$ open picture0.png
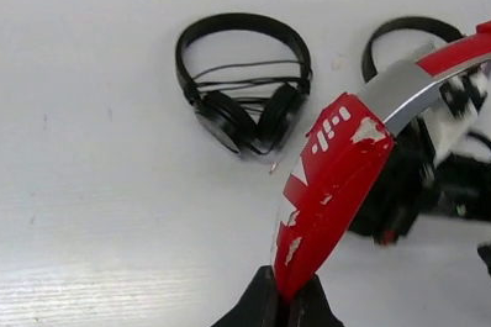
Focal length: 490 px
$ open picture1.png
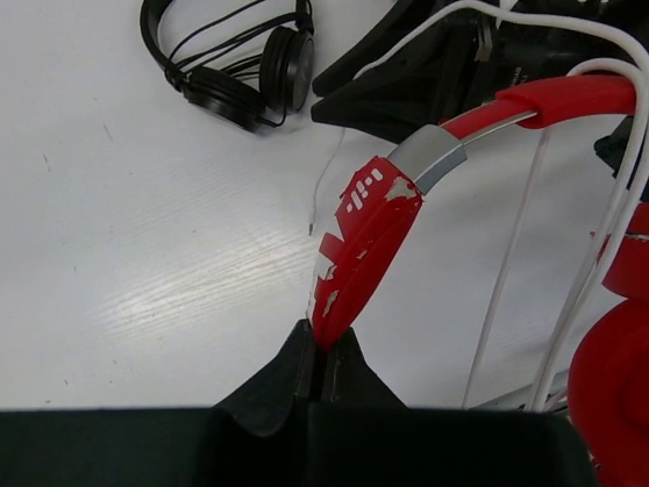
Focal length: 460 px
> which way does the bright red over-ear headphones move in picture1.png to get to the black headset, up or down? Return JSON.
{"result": "up"}
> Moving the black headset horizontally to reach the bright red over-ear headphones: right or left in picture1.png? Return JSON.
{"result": "right"}
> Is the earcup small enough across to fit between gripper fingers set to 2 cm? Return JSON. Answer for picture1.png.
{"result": false}
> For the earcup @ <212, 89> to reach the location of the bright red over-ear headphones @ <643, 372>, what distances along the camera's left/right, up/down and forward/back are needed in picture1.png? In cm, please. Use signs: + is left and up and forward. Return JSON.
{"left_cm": -22.2, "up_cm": -18.9, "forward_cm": -19.3}
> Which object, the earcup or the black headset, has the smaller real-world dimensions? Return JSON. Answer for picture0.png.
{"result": "earcup"}
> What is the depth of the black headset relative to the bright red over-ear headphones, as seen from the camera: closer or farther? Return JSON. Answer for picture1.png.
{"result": "farther"}
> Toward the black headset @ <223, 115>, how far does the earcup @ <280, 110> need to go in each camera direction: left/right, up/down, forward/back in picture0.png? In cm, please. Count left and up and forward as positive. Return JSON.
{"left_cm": 5.5, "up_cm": -0.8, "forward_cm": -1.6}
